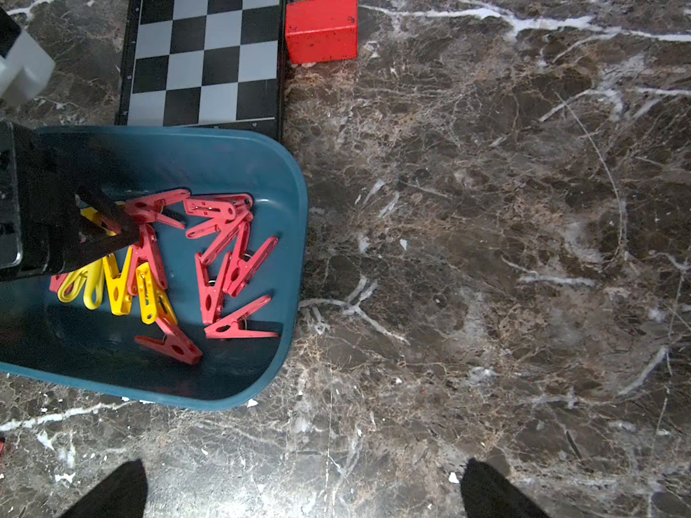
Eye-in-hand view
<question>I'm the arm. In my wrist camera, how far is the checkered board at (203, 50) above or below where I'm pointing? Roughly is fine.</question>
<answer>5 inches up</answer>
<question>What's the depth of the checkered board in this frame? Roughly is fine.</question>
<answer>11 inches</answer>
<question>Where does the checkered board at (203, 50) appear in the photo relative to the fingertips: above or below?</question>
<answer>above</answer>
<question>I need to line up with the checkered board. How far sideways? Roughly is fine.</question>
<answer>3 inches left</answer>
